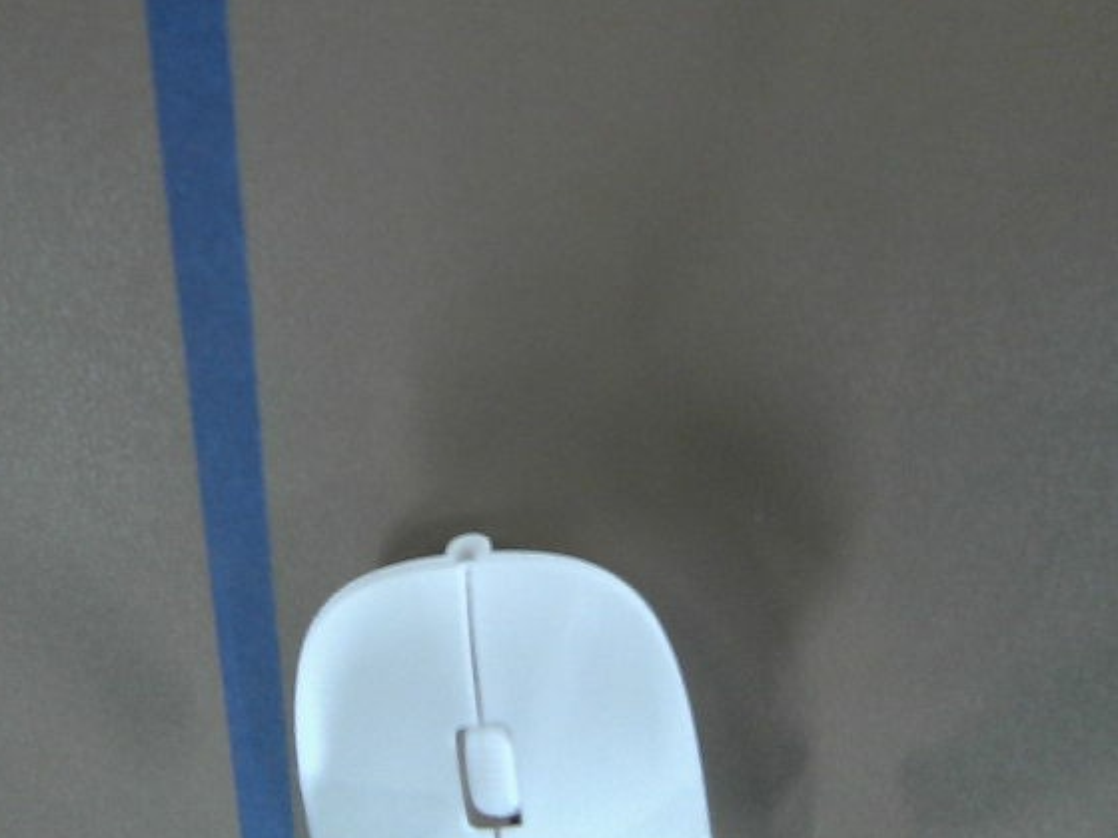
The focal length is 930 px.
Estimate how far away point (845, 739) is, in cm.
14.9
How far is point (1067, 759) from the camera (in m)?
0.146
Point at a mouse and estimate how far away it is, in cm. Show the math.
Position in the image: (492, 701)
Edges: (294, 696), (687, 696)
Apparent size = 687 - 294 = 393 px
Real size ≈ 5.4 cm
Depth = focal length × real size / apparent size = 930 × 5.4 / 393 = 12.8 cm
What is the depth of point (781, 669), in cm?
14.5
